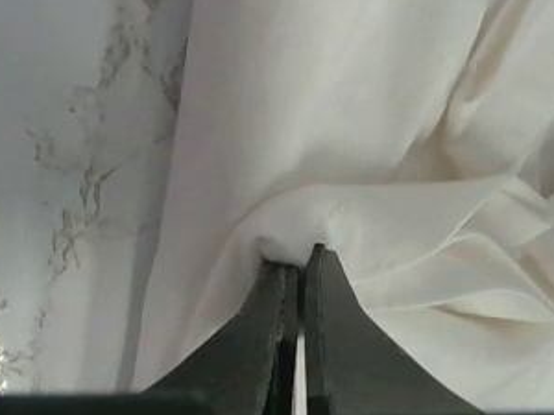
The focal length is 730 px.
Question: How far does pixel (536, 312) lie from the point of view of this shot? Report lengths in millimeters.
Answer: about 219 mm

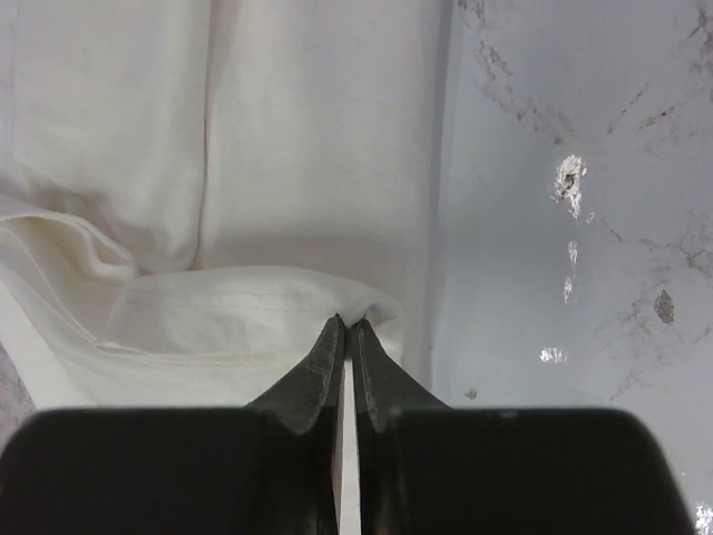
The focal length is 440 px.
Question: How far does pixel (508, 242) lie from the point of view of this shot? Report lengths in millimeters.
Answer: about 157 mm

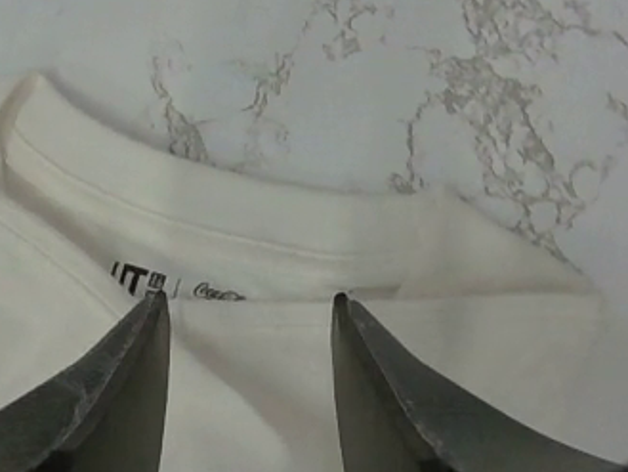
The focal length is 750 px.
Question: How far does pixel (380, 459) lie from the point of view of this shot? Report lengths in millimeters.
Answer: about 94 mm

